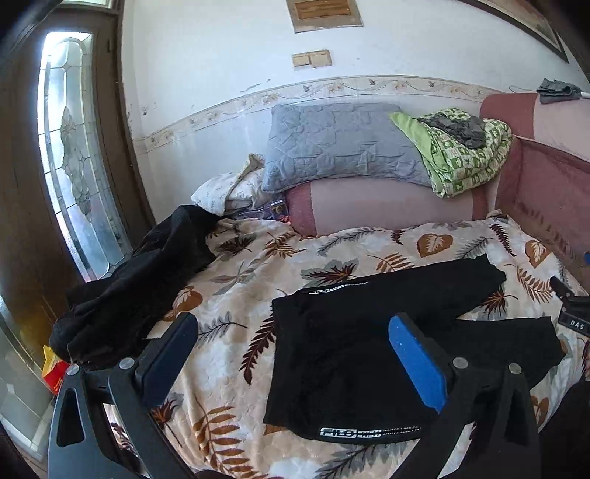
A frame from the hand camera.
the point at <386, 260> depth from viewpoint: 55.0cm
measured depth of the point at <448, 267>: 45.4cm
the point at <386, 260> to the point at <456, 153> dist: 43.1cm
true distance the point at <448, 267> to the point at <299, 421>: 46.3cm
